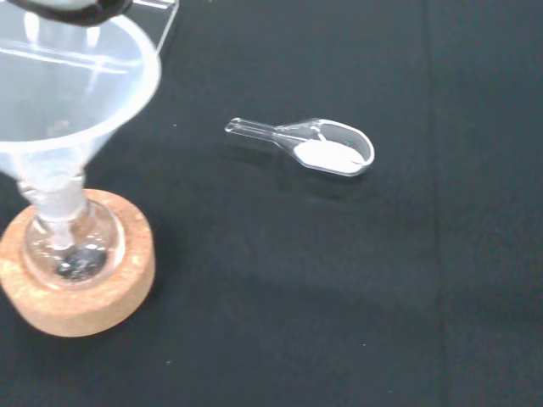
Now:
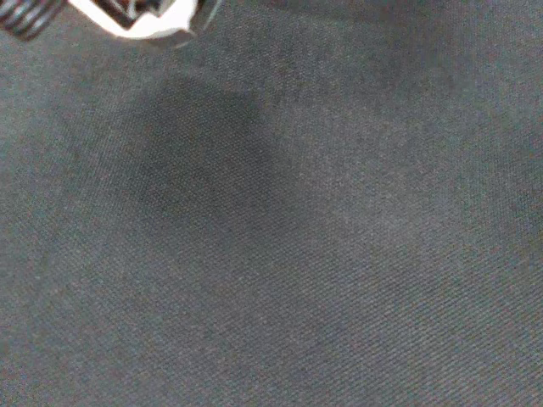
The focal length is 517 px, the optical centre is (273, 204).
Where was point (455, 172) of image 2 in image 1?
[393, 261]
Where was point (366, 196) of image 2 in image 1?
[360, 268]
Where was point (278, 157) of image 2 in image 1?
[327, 251]
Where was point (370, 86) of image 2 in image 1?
[361, 225]
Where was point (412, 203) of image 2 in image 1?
[377, 271]
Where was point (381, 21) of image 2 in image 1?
[365, 199]
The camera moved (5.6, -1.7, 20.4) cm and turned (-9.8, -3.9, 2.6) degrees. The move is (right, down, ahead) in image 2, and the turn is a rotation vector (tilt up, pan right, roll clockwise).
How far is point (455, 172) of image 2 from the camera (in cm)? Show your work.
Same point in image 1: (393, 261)
Lens distortion: small
With the camera's turn undone = (393, 261) rotated by (9.8, 3.9, -2.6) degrees = (431, 166)
Shift in x = 431 − 455 = -24 px
Pixels from centre = 431 − 273 = 158 px
Depth = (focal length × move right − pixels from centre × move ahead) / shift = (517 × 5.6 − 158 × 20.4) / (-24) = (2895.2 − 3223.2) / (-24) = -328 / (-24) = 13.7 cm
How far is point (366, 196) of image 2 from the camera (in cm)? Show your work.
Same point in image 1: (360, 268)
Lens distortion: small
With the camera's turn undone = (360, 268) rotated by (9.8, 3.9, -2.6) degrees = (397, 175)
Shift in x = 397 − 366 = 31 px
Pixels from centre = 397 − 273 = 124 px
Depth = (focal length × move right − pixels from centre × move ahead) / shift = (517 × 5.6 − 124 × 20.4) / 31 = (2895.2 − 2529.6) / 31 = 365.6 / 31 = 11.8 cm
